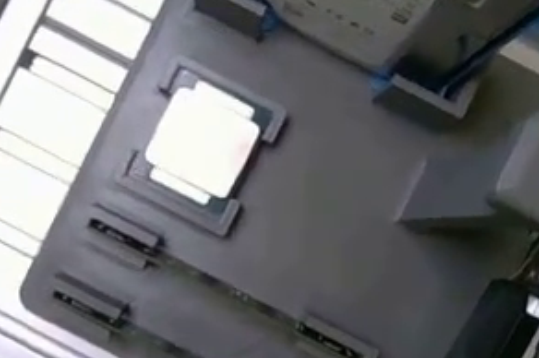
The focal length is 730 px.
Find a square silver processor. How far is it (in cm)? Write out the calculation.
Pixel: (198, 152)
Edge pixels: (178, 192), (226, 95)
Size in the image = √((226 - 178)² + (192 - 95)²) = 108 px
True size ≈ 4.9 cm
Distance from the camera = focal length · true size / size in the image = 730 · 4.9 / 108 = 33.1 cm
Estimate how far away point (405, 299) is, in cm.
33.9
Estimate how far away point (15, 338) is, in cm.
35.2
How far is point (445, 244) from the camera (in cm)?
33.9
